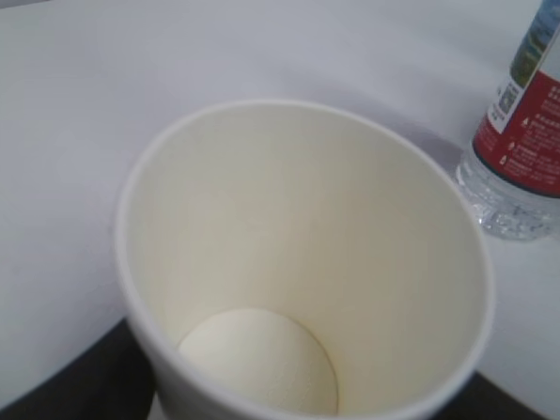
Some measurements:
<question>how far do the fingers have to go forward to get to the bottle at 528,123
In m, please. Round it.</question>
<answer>0.11m</answer>
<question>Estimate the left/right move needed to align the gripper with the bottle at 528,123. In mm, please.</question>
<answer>right: 115mm</answer>
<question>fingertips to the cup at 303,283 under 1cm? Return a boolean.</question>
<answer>false</answer>
